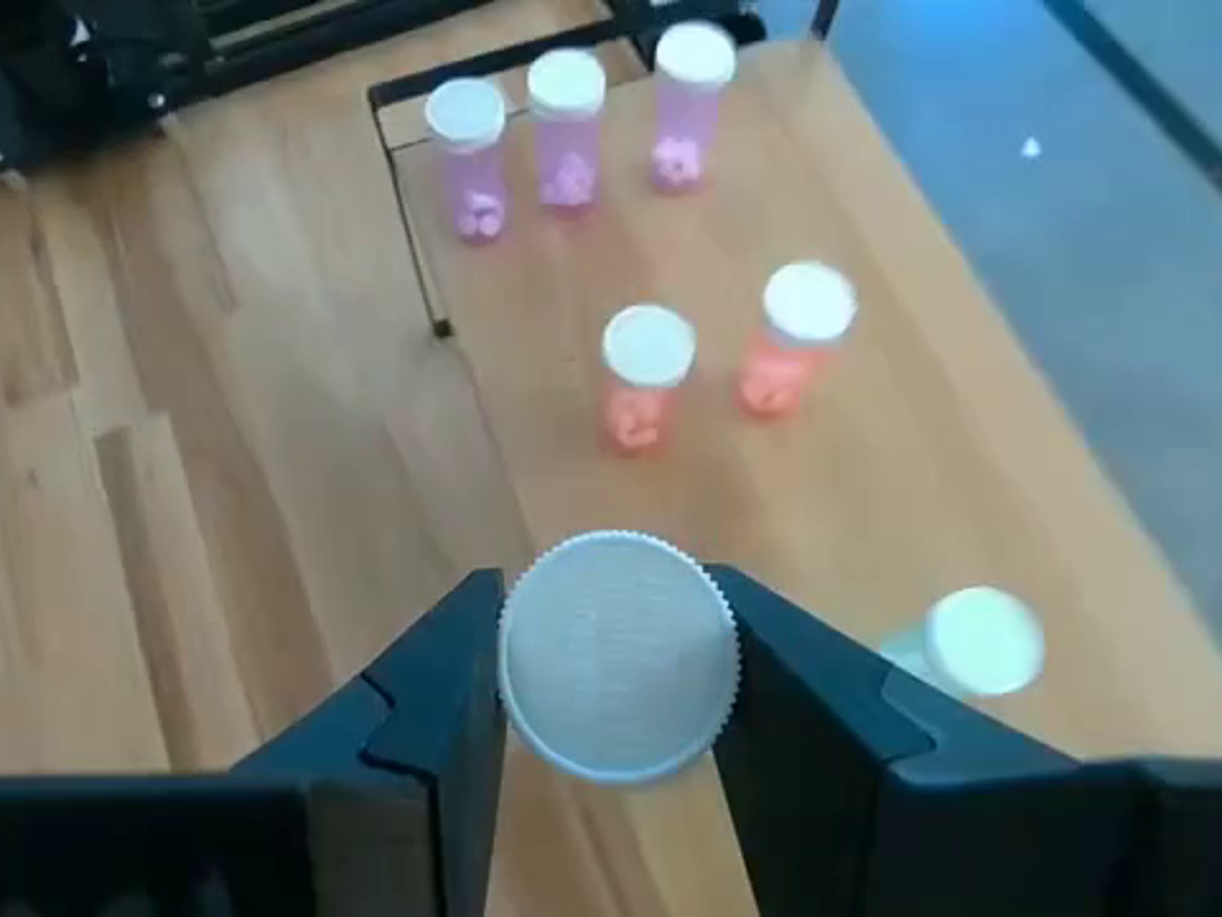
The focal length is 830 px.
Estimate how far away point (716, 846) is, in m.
0.246
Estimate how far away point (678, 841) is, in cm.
24.7
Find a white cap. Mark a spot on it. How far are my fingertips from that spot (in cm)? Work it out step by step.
Where the fingertips would meet: pixel (609, 601), depth ≈ 10.9 cm
White cap: pixel (617, 653), depth ≈ 8.7 cm
Ahead = object depth - fingertip depth = 8.7 - 10.9 = -2.2 cm
Right of the fingertips ≈ -0.1 cm
Down from the fingertips ≈ 0.2 cm
Distance = sqrt(ahead^2 + right^2 + down^2) = sqrt((-2.2)^2 + (-0.1)^2 + 0.2^2) = 2.2 cm
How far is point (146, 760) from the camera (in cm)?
39.6
